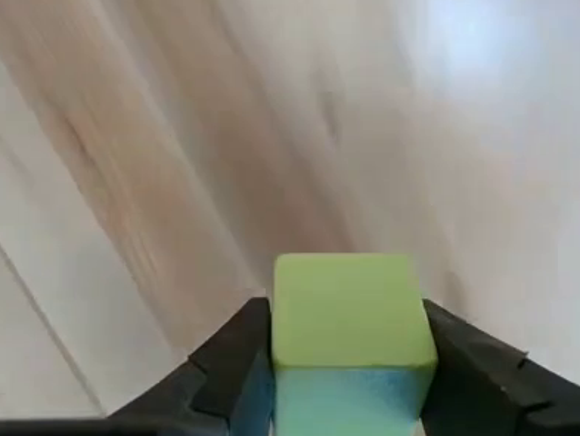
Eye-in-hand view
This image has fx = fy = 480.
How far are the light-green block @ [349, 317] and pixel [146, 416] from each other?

Around 4.1 cm, point to point.

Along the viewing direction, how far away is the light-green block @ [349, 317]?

Around 8.7 cm.

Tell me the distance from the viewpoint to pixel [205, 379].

6.8 cm.

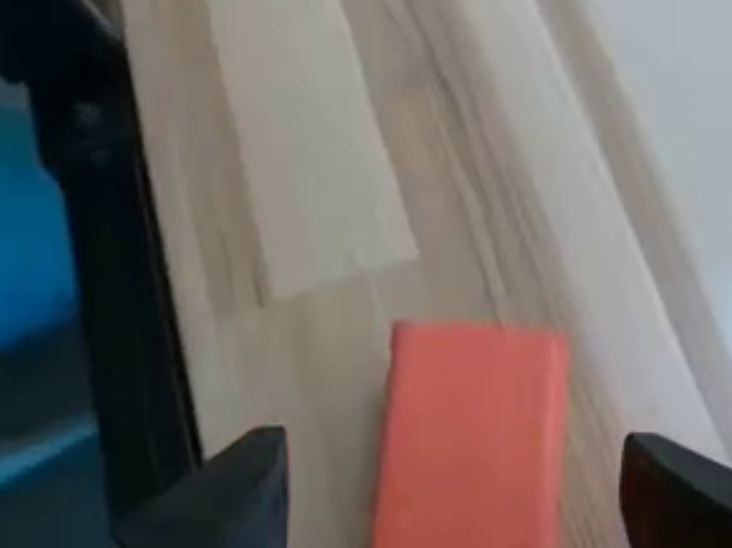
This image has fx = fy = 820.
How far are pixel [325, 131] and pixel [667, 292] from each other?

Around 8.3 cm, point to point.

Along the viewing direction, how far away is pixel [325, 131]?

Around 19.0 cm.

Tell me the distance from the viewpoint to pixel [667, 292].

16.2 cm.

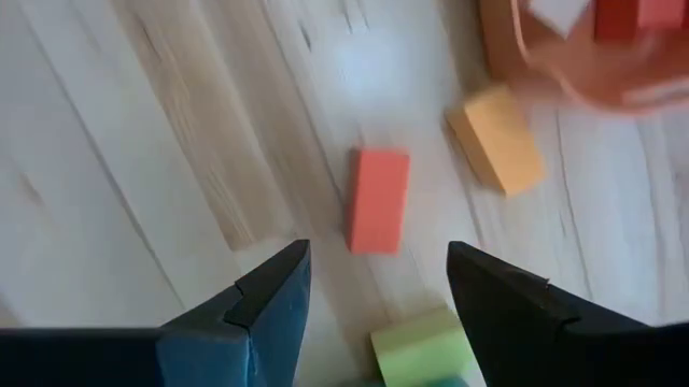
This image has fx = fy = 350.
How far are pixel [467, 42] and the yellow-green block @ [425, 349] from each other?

Around 19.3 cm, point to point.

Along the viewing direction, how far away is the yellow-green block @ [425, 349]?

Around 21.8 cm.

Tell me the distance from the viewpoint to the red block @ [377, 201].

19.4 cm.

